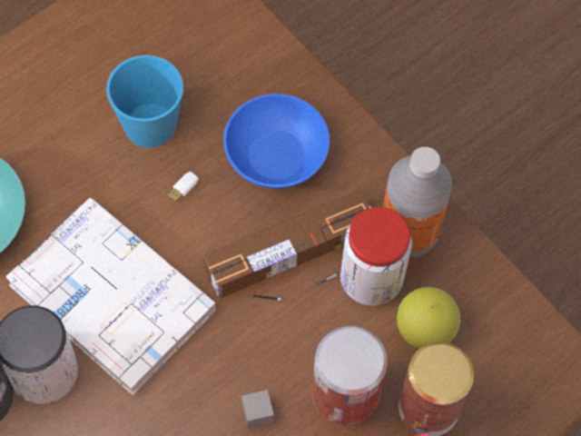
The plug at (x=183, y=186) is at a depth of 1.6 m.
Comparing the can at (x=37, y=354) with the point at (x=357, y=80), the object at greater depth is the point at (x=357, y=80).
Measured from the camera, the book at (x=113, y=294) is 1.5 m away.
